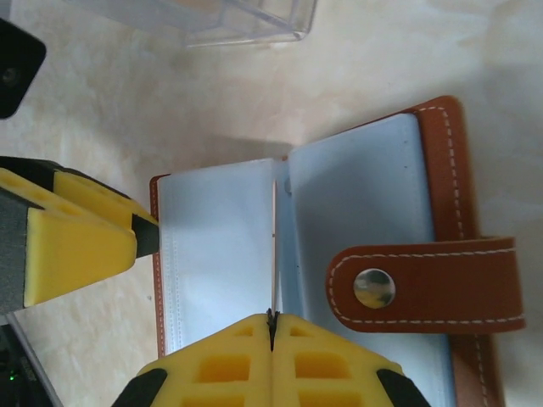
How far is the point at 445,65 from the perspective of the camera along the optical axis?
4.62 inches

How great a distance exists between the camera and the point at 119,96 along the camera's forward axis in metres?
0.262

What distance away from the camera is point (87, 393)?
292mm

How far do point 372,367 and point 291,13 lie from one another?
0.514 ft

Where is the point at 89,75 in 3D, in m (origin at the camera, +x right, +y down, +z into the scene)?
(-0.163, -0.118, 0.296)

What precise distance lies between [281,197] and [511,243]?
0.085 metres

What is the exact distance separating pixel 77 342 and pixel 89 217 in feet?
0.784

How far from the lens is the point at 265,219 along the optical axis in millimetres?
143

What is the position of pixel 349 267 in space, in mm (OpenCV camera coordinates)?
(22, 17, 93)

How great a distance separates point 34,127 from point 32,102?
1.27 inches

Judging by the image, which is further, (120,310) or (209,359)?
(120,310)

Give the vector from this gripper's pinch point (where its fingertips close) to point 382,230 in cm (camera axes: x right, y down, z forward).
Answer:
(3.4, -2.8, 1.0)

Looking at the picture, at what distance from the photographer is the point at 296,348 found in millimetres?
71

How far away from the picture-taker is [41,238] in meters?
0.115

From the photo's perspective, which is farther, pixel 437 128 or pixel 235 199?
pixel 235 199

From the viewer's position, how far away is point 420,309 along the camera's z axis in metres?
0.081

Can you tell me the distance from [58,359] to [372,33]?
395 millimetres

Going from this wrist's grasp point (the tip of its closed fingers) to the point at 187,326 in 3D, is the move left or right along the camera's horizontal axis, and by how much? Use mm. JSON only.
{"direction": "left", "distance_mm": 41}

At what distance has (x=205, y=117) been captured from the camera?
0.197 metres

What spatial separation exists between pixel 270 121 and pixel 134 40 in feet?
0.510

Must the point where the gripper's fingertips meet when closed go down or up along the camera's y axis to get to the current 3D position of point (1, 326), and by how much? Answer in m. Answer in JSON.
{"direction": "down", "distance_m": 0.118}

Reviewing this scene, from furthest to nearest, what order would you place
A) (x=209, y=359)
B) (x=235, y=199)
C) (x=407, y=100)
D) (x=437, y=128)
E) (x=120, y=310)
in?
1. (x=120, y=310)
2. (x=235, y=199)
3. (x=407, y=100)
4. (x=437, y=128)
5. (x=209, y=359)

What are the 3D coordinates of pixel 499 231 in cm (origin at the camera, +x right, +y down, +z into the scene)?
(7.4, 0.8, 10.7)

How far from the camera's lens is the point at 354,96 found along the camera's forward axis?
0.139 meters

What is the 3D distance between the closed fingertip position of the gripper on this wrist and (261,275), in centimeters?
4.9

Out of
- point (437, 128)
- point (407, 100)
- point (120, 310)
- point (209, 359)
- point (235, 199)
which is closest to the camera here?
point (209, 359)

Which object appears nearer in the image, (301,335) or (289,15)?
(301,335)
